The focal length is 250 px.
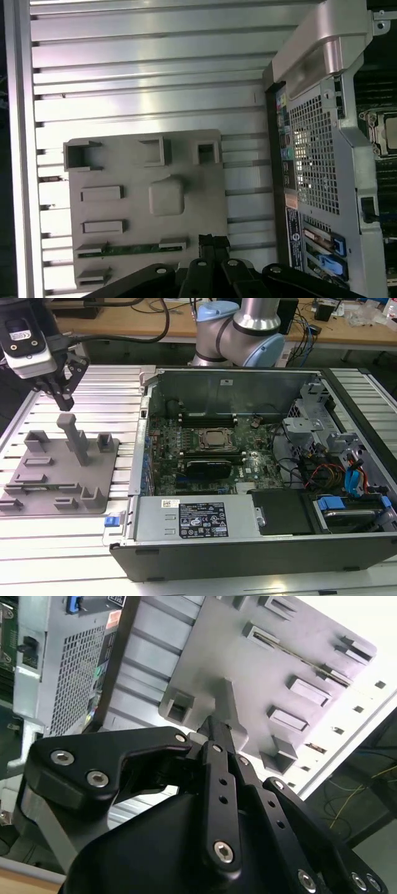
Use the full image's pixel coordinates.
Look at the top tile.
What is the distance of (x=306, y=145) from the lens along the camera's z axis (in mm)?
266

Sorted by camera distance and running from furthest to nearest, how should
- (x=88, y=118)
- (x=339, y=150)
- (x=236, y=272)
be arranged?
(x=88, y=118), (x=339, y=150), (x=236, y=272)

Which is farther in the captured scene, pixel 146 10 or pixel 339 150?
pixel 146 10

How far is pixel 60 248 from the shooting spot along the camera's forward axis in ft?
1.136

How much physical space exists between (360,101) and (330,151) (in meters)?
0.180

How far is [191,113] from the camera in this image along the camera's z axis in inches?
14.05

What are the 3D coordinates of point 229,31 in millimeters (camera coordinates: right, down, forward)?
(47, -180, 363)

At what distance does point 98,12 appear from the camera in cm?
36.2

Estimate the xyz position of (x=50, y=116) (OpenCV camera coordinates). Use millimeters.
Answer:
(-213, -53, 353)

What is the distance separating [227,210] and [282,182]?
3.40 inches

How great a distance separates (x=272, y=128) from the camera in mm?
339

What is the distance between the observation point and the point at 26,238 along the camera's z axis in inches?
13.63

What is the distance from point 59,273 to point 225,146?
0.298m

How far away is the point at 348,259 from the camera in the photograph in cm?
20.2

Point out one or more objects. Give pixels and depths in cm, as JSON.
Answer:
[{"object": "grey plastic holder tray", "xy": [124, 168], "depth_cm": 34.4}]

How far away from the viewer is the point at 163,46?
36.0cm

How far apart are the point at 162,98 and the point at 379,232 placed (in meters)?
0.292

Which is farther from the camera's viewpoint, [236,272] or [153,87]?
[153,87]
